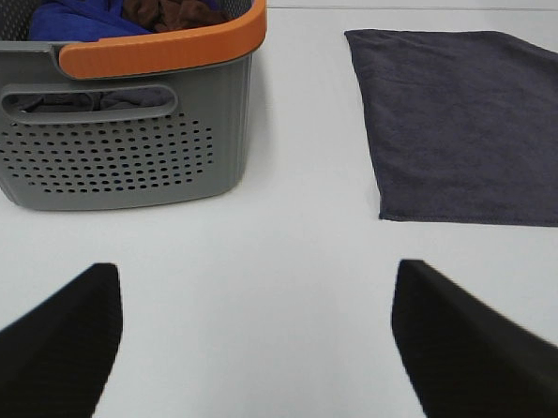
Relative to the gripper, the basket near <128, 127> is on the left.
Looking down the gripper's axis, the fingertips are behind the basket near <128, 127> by 24.5cm.
